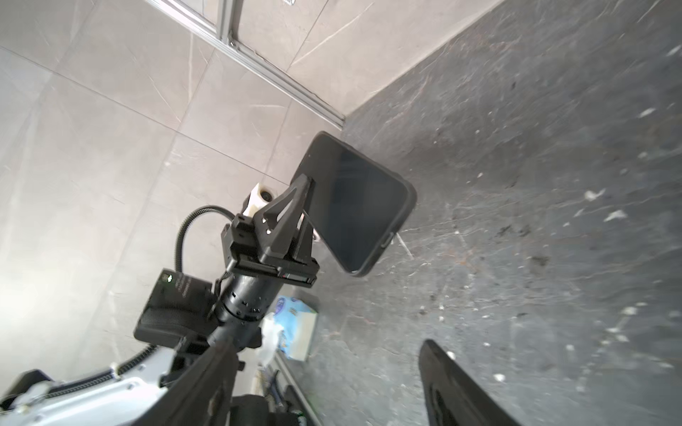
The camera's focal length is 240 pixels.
As viewed from the wrist camera, by how much is the case at [407, 201] above or below the gripper's line? Answer in cm.
Answer: up: 2.7
Does aligning the hand with the case at [407, 201] involve moving right? True or false?
Answer: true
How far must you still advance to be level with the case at [407, 201]? Answer in cm. Just the number.
Answer: 7.6
